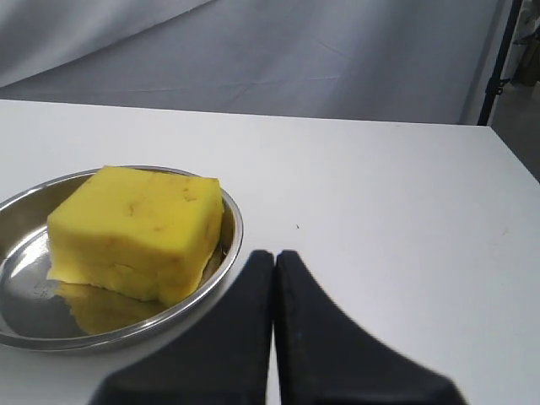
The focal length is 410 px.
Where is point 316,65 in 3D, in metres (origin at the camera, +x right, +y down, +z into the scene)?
(0.132, -0.331, 1.153)

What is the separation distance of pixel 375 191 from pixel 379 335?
0.21 m

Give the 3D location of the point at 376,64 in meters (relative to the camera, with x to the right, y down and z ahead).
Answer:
(0.294, -0.329, 1.142)

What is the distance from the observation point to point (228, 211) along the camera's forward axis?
38.6 centimetres

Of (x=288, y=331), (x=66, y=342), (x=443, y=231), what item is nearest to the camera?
(x=288, y=331)

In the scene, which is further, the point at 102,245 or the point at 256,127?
the point at 256,127

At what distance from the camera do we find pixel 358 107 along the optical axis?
121.2cm

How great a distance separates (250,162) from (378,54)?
732 millimetres

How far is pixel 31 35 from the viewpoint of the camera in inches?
44.52

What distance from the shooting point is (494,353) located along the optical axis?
0.32 m

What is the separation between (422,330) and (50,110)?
631 mm

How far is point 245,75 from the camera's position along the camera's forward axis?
3.861 feet

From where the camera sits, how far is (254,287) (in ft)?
0.30

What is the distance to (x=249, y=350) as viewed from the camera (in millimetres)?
66

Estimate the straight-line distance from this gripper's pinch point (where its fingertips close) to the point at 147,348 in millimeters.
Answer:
233

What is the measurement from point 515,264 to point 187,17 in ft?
3.19

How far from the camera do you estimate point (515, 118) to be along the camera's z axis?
2512 mm

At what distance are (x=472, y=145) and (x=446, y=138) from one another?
0.117 ft

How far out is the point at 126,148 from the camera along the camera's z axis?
575 mm

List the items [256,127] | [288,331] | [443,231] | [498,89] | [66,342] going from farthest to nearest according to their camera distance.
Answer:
[498,89], [256,127], [443,231], [66,342], [288,331]

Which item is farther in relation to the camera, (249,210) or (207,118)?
(207,118)

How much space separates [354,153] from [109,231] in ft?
1.19

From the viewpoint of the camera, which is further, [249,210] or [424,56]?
[424,56]

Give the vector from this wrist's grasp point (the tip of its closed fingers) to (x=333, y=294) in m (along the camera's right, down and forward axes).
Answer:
(0.055, 0.062, 0.243)

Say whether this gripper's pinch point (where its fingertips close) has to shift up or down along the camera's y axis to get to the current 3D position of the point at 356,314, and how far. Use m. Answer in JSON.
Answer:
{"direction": "down", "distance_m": 0.073}

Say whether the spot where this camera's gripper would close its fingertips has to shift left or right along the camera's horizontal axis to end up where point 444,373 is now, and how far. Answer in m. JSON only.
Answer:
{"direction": "right", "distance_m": 0.125}

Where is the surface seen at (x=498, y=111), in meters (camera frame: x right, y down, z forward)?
(1.414, -0.452, 2.593)
